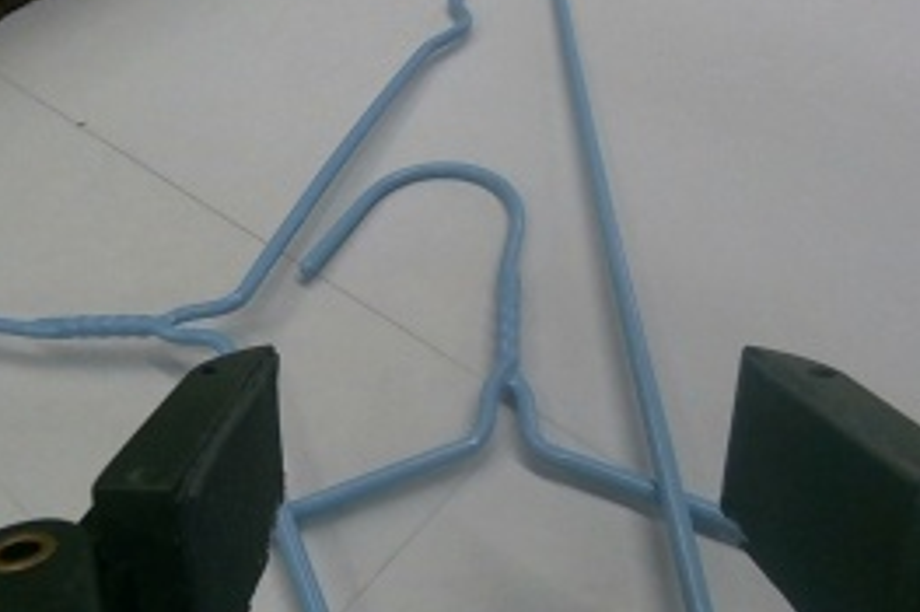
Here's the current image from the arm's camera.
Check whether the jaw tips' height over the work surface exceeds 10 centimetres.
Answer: no
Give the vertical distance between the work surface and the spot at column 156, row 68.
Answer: It's 0.0 centimetres up.
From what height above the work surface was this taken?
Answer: It's 15.0 centimetres up.
